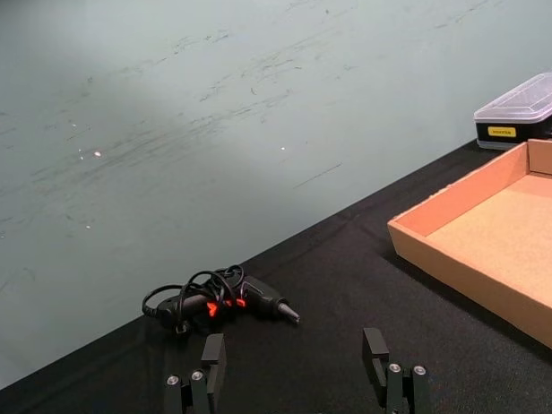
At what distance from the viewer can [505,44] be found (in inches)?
31.55

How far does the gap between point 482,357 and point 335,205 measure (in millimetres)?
573

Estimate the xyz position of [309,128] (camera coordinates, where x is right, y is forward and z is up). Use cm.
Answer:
(6.9, 72.6, 16.2)

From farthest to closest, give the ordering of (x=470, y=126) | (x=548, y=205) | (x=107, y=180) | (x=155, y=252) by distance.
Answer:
(x=470, y=126) > (x=155, y=252) > (x=107, y=180) > (x=548, y=205)

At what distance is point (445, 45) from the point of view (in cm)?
75.8

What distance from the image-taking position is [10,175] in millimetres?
596

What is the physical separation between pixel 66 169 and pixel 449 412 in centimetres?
65.1

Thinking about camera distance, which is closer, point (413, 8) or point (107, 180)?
point (107, 180)

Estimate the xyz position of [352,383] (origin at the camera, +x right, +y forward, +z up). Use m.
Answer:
(0.056, 0.256, -0.128)

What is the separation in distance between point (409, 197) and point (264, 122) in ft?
1.142

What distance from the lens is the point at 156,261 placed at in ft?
2.346

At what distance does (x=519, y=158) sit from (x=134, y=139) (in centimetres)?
58.6

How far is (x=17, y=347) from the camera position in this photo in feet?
2.248

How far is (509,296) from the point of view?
236mm

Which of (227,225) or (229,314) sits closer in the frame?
(229,314)

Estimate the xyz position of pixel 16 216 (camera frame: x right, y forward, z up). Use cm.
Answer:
(-45.4, 61.7, -1.6)

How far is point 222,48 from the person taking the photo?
0.632m

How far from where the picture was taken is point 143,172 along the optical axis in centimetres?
65.7

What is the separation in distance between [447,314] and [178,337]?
263 millimetres

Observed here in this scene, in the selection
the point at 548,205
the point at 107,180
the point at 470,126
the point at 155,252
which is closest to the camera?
the point at 548,205

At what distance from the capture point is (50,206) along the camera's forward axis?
62.9 cm

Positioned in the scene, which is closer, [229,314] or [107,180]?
[229,314]

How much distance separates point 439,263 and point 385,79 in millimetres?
555
